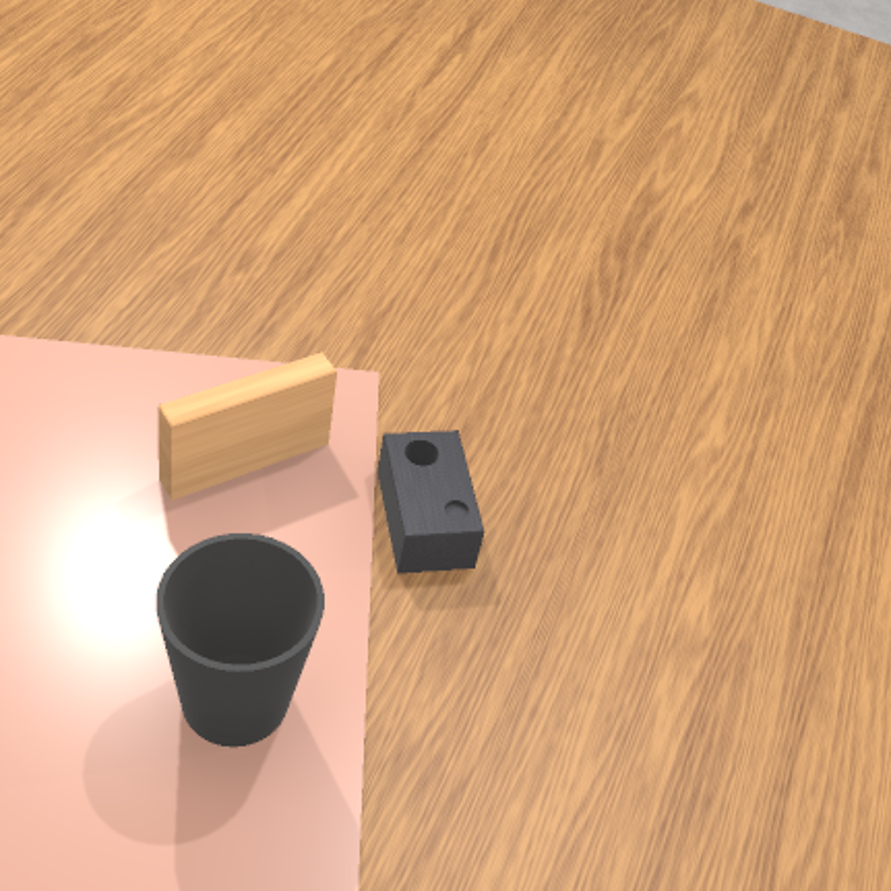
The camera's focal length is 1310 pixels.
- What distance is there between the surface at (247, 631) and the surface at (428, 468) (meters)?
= 0.130
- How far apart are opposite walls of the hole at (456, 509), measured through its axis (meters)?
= 0.012
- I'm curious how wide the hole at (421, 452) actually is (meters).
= 0.018
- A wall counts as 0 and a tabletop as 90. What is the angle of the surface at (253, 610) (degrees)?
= 8
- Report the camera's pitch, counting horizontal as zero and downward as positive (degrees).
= 47
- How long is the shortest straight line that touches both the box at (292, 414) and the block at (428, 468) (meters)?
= 0.030
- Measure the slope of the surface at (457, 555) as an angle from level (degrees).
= 90
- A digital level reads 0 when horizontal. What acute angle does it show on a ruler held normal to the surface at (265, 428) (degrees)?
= 0
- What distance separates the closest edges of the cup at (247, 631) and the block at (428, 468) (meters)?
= 0.078
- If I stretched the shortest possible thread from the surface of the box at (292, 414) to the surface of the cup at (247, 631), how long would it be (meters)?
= 0.087
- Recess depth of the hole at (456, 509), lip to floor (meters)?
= 0.004
